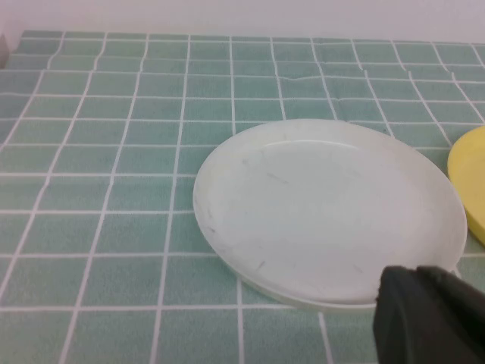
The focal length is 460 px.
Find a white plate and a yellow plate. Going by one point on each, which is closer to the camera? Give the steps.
White plate: pixel (307, 205), depth ≈ 35.3 cm
Yellow plate: pixel (467, 155), depth ≈ 41.1 cm
Compare the depths: 35.3 < 41.1
Closer: white plate
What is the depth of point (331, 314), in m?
0.28
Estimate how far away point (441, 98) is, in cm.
48.7
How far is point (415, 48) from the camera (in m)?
0.57
